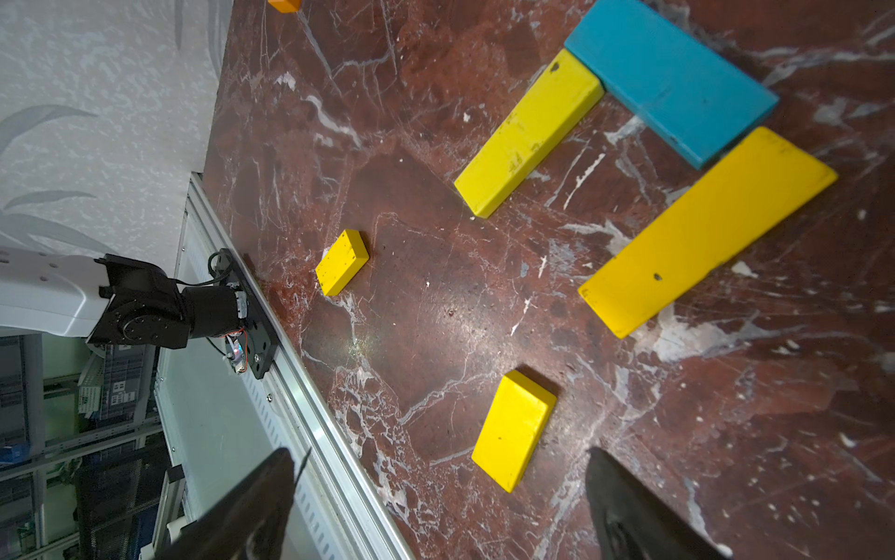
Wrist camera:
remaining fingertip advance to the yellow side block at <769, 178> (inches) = 2.5
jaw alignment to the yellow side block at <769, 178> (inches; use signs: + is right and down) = +5.0, -2.7
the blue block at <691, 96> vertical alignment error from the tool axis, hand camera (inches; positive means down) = -3.7
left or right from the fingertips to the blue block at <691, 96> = right
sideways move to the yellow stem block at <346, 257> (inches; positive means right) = -3.3
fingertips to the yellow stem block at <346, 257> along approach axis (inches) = 7.8
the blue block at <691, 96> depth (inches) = 5.3
